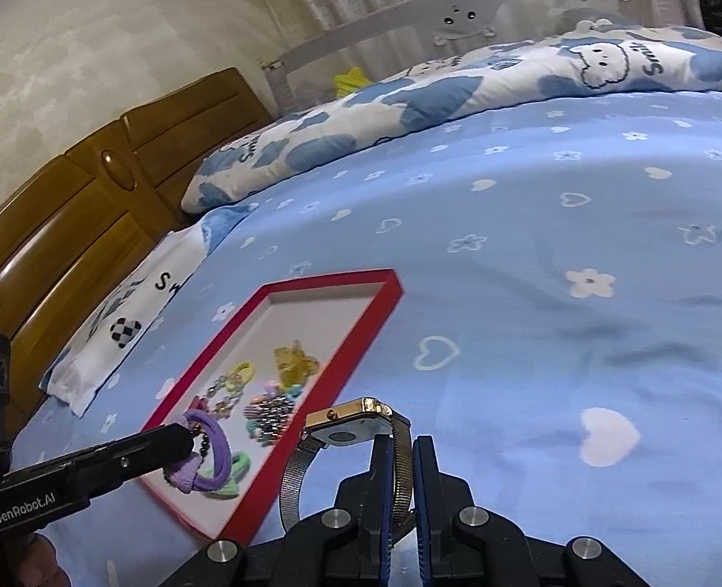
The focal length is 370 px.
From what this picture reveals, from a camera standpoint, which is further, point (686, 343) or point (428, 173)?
point (428, 173)

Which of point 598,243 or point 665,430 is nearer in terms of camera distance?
point 665,430

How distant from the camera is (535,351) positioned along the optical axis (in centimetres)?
23.5

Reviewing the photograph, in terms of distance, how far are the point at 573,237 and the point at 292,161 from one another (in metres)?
0.908

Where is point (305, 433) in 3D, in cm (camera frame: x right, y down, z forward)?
(-2.2, 5.2, 13.2)

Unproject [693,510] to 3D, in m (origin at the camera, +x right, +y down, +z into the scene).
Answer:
(0.161, 0.098, 0.100)

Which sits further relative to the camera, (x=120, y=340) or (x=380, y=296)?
(x=120, y=340)

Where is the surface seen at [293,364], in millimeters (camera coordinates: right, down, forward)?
(-59, 60, 313)

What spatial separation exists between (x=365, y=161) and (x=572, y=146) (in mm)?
488

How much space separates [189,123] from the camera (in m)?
1.298

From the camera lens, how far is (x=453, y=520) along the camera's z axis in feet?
0.227

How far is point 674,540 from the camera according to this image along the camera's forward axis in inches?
3.76

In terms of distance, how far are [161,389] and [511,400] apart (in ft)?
1.466

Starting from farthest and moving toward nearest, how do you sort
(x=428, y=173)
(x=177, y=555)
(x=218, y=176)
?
(x=218, y=176), (x=428, y=173), (x=177, y=555)

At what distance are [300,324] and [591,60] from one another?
3.094ft

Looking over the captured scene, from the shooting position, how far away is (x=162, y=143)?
46.89 inches

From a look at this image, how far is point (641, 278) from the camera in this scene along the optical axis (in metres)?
0.237

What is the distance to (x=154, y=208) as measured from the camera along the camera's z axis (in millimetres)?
1139

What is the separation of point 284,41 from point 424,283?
2.331 meters

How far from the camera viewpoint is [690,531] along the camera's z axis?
9.3 cm

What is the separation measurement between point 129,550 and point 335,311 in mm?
331

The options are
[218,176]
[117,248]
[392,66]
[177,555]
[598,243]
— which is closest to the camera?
[177,555]

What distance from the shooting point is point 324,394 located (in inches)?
10.76
